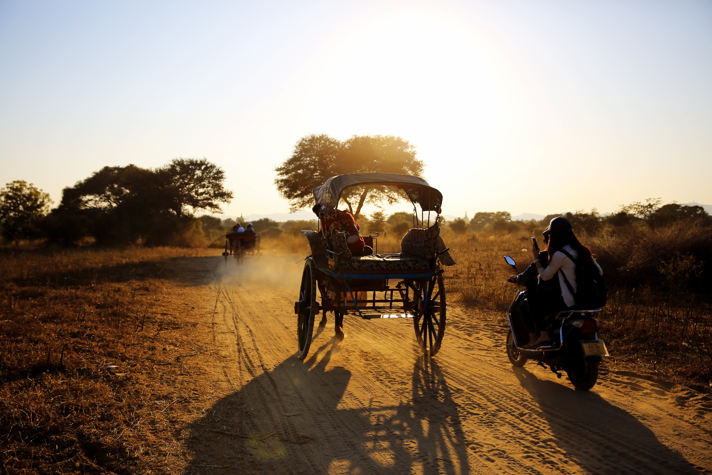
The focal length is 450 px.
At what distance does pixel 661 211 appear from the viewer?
1633 centimetres

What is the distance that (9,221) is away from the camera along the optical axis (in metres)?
34.5

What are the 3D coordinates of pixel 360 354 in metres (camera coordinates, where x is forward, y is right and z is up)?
(6.59, 0.07, -1.72)

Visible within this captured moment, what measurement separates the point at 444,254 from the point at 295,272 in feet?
37.6

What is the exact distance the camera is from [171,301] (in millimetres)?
10797

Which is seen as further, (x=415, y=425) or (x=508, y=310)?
(x=508, y=310)

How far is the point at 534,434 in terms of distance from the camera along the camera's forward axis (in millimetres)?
3920

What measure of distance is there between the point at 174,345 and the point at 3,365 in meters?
2.18

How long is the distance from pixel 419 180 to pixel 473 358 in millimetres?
2606

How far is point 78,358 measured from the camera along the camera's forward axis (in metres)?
5.72

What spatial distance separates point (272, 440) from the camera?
3883 millimetres

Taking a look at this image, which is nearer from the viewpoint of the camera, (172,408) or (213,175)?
(172,408)

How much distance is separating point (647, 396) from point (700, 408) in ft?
1.45

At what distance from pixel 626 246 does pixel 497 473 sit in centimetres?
953

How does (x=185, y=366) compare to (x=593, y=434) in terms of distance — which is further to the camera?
(x=185, y=366)

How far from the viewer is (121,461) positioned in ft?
11.3

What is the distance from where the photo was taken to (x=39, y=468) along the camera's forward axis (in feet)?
10.7

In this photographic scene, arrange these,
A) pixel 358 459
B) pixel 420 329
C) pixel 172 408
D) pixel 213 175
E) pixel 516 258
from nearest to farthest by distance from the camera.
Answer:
pixel 358 459 < pixel 172 408 < pixel 420 329 < pixel 516 258 < pixel 213 175

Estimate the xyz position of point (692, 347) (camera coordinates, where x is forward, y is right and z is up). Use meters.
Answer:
(6.05, 4.55, -1.48)

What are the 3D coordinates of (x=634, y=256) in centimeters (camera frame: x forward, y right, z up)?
(1040, 648, -44)

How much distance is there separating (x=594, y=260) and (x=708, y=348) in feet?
8.73

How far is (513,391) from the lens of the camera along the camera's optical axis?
4965 mm

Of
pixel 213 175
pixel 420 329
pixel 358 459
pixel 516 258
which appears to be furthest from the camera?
pixel 213 175
